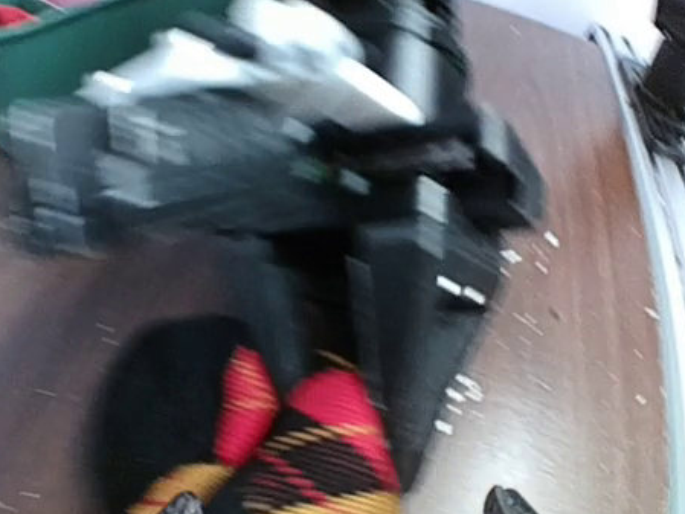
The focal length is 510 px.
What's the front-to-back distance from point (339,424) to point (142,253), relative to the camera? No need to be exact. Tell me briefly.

Around 91 mm deeper.

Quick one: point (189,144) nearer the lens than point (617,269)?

yes

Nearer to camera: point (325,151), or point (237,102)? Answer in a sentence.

Point (237,102) is nearer the lens.

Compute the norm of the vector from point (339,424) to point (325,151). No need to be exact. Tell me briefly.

approx 72 mm

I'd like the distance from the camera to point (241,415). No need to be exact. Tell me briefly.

Looks like 145 mm.

